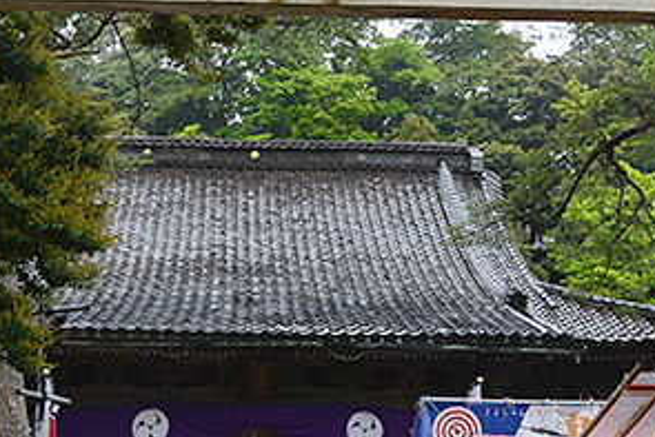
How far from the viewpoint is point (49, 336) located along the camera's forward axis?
1018 cm

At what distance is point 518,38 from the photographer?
1615 inches

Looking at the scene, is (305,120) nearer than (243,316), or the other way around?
(243,316)

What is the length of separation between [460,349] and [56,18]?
6307 millimetres

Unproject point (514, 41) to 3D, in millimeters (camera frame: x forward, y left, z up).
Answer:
(40696, -7013, 6697)

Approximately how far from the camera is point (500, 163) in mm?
32344

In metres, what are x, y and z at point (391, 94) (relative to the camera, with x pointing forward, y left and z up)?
(38.73, -2.30, 4.47)

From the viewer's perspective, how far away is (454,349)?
13.5 meters

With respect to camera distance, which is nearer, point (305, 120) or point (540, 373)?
point (540, 373)

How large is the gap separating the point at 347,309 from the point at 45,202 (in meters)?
7.17

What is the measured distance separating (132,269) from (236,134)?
1677cm

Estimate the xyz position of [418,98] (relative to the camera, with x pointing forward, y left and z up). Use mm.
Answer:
(38200, -3209, 4247)

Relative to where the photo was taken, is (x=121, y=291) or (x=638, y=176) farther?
(x=638, y=176)

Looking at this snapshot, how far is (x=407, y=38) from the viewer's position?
40.0m

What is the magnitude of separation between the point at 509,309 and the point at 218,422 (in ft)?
14.2

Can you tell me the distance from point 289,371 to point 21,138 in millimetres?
7513

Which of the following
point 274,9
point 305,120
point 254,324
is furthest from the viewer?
point 305,120

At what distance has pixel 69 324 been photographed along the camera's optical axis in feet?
44.1

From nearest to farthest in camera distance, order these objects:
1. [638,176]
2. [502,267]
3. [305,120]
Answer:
[502,267], [638,176], [305,120]

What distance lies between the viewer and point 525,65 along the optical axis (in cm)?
3722

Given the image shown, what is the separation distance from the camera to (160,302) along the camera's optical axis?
1505 centimetres

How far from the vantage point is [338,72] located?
38.5m

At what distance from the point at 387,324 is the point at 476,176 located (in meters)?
7.33
